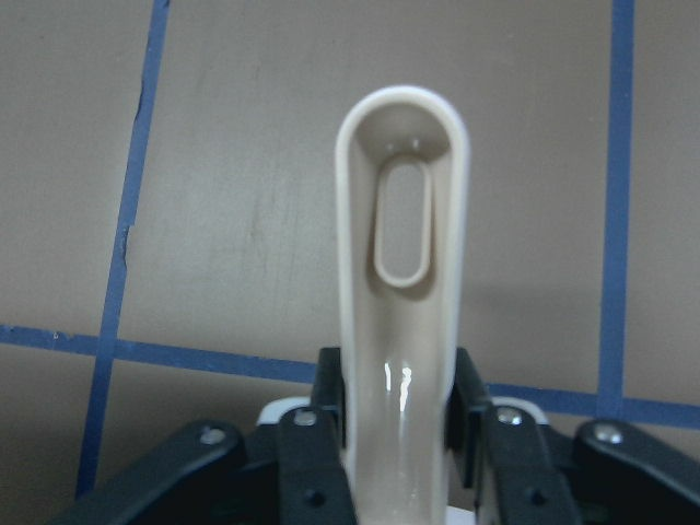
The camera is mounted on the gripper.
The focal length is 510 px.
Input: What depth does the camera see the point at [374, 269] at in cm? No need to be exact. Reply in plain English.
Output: From the lens, the point at [374, 269] is about 16 centimetres away.
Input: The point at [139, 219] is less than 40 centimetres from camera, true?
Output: Yes
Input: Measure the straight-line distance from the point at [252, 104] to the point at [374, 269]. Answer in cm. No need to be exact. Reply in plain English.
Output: The distance from the point at [252, 104] to the point at [374, 269] is 17 centimetres.
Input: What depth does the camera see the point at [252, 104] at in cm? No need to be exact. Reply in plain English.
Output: In this image, the depth of the point at [252, 104] is roughly 28 centimetres.
